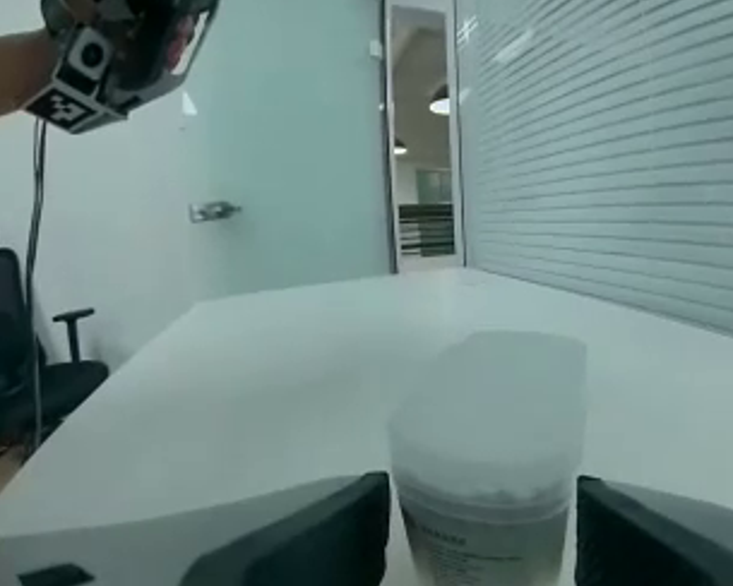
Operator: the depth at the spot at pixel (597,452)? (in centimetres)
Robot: 16.7
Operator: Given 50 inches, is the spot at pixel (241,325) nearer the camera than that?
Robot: Yep.
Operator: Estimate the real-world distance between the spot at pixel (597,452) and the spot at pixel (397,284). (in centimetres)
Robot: 58.1
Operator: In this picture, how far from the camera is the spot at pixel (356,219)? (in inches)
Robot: 69.1
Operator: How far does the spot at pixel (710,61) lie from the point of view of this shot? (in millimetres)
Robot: 230
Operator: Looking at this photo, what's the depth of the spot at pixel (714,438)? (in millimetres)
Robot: 139
